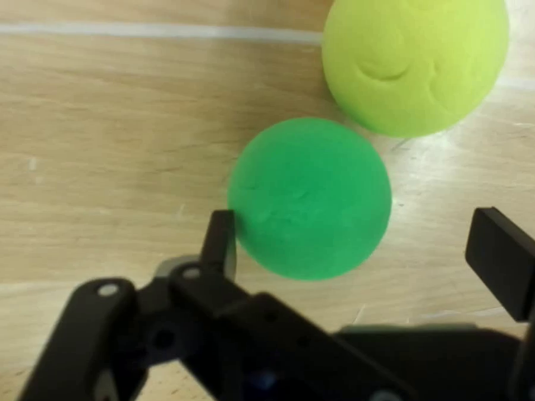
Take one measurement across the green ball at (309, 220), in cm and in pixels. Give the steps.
Real size ≈ 5.6 cm
Opposite edges: (309, 117), (309, 280)
Size in the image = 280 − 117 = 163 px
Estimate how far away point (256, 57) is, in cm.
16.9
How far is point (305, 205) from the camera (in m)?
0.137
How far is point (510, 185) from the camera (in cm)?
21.6
